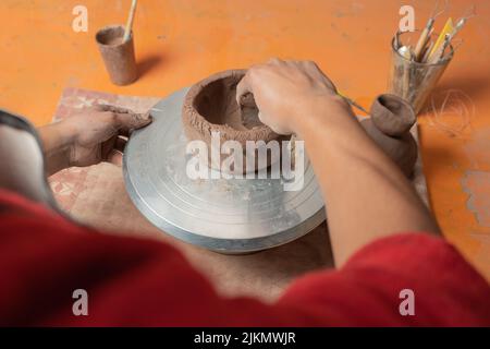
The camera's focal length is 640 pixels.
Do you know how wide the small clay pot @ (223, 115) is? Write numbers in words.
One hundred forty-eight millimetres.
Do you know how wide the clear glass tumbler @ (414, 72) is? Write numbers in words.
Ninety millimetres.
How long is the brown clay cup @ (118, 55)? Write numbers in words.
One hundred one millimetres.
